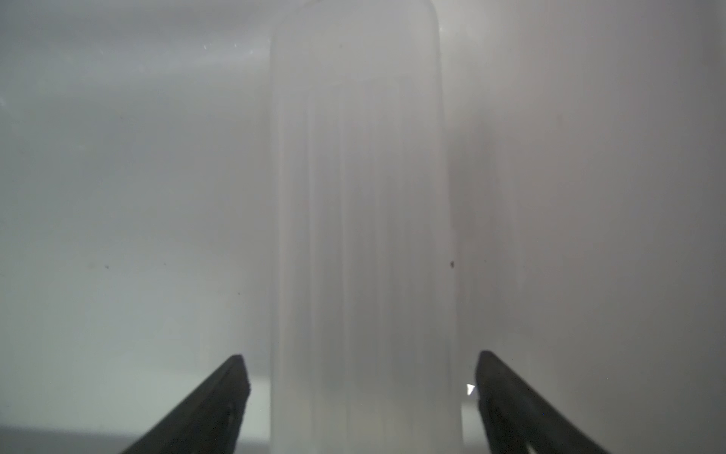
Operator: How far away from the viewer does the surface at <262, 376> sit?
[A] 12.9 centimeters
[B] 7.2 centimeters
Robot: [A]
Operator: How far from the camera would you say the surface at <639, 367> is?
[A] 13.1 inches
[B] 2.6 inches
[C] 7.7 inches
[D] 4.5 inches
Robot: [D]
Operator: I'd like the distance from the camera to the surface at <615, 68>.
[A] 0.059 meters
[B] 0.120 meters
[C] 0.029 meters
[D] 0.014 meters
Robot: [B]
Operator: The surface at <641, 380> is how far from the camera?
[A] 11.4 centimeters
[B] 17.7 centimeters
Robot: [A]
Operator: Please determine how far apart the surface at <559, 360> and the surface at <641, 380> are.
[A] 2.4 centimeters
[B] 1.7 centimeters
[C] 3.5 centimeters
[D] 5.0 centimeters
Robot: [C]
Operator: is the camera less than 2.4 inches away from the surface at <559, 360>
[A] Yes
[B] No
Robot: [B]
